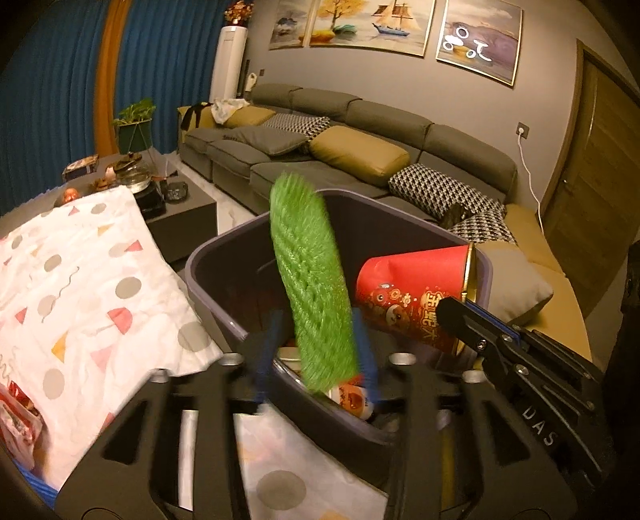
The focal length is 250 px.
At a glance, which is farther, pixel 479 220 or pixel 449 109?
pixel 449 109

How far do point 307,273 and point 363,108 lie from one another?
1.83 meters

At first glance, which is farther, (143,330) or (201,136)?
(201,136)

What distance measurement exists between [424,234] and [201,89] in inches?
130.18

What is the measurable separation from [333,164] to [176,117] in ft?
7.48

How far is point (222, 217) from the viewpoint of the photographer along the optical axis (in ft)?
4.84

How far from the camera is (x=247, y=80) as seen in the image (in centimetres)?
239.3

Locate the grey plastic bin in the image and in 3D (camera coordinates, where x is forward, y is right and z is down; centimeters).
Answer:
[224,256], at (21.8, -8.8, 0.1)

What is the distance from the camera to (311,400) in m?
0.11

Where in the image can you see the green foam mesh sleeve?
(310, 280)

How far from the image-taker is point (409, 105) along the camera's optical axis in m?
1.47

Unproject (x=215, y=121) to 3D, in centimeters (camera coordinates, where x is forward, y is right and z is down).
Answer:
(202.5, -101.8, -132.7)

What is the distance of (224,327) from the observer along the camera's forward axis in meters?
0.14

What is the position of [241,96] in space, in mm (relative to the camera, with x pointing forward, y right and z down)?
(2528, -978, -2016)

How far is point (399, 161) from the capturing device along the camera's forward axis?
1.33 m

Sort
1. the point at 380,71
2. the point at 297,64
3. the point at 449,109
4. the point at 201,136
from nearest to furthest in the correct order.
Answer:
1. the point at 449,109
2. the point at 380,71
3. the point at 201,136
4. the point at 297,64

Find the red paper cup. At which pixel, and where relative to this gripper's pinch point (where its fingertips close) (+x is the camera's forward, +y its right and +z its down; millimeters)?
(416, 296), offset (19, 65, -8)

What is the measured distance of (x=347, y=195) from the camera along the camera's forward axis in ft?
1.01

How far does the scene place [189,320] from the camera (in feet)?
0.61

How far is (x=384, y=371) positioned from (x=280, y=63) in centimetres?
295.8
